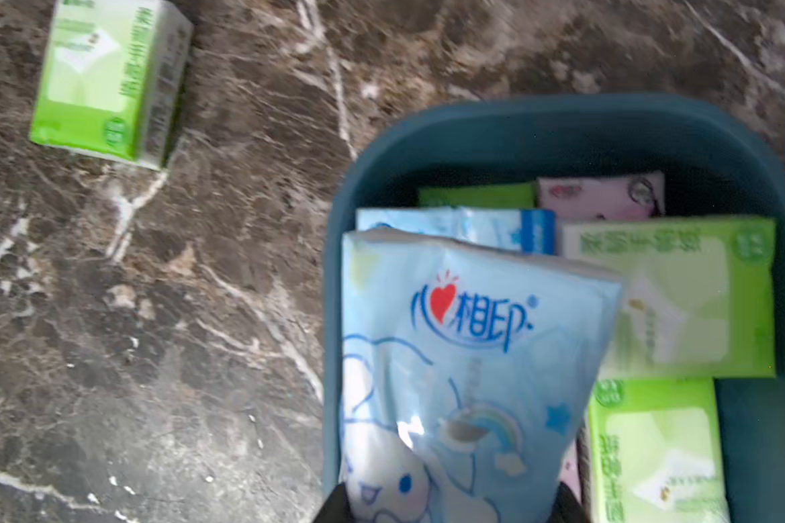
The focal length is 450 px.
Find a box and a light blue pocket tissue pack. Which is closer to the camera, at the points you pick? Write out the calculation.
Box: at (121, 36), depth ≈ 20.8 cm
Light blue pocket tissue pack: at (475, 330), depth ≈ 7.4 cm
Comparison: 7.4 < 20.8
Closer to the camera: light blue pocket tissue pack
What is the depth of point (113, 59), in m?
0.207
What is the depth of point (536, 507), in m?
0.076
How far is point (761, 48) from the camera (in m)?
0.220
